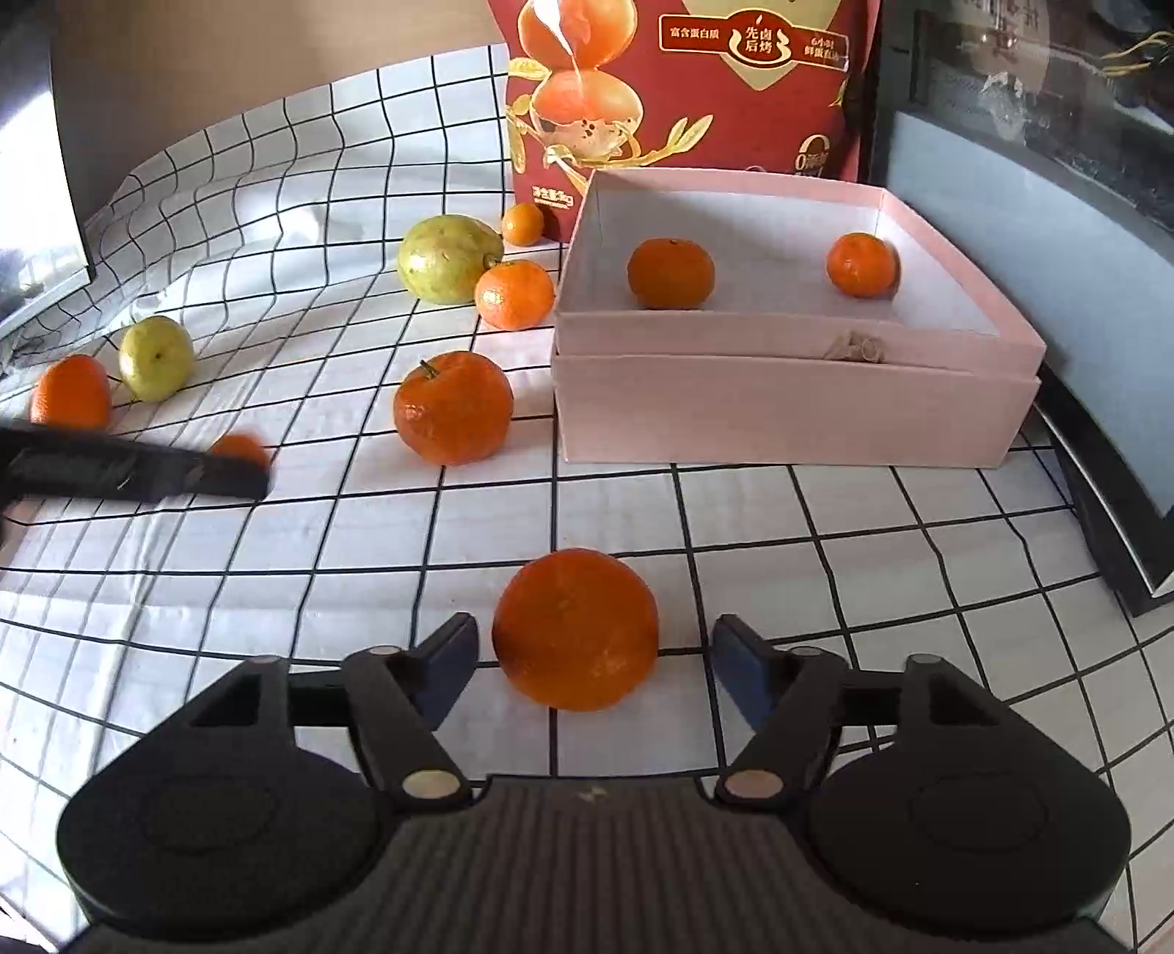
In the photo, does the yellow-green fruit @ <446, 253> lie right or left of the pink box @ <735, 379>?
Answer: left
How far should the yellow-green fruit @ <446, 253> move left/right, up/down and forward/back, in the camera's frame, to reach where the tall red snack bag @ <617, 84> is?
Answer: right by 0.098 m, up by 0.119 m, back by 0.009 m
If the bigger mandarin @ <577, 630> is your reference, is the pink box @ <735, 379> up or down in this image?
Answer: up
